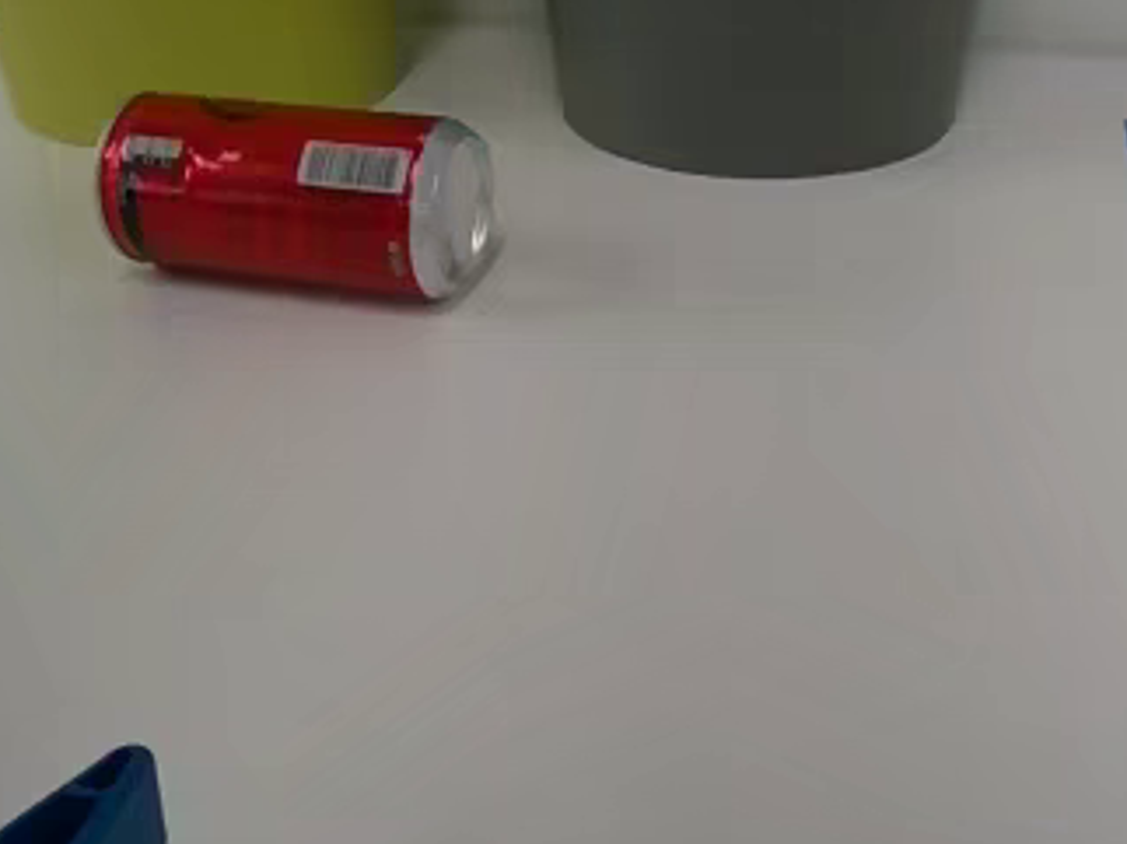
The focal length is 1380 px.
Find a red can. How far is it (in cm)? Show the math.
Location: (229, 187)
Edge pixels: (100, 179), (490, 214)
Size in pixels = √((490 - 100)² + (214 - 179)²) = 392 px
Actual size ≈ 11.2 cm
Distance from the camera = focal length × actual size / size in pixels = 1380 × 11.2 / 392 = 39.4 cm
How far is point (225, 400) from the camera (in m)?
0.357
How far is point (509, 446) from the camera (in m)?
0.340
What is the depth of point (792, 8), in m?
0.455
